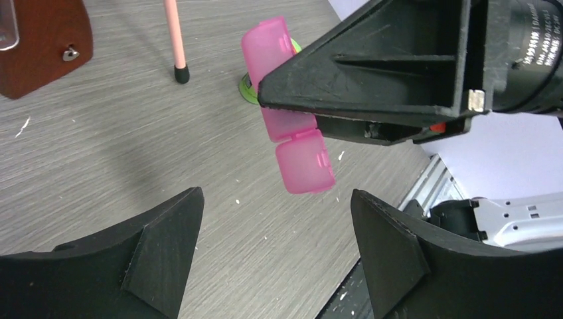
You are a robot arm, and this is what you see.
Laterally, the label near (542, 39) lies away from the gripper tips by 12 centimeters right.
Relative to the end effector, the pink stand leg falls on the left.
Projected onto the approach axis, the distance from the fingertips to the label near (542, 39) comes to 4 centimeters.
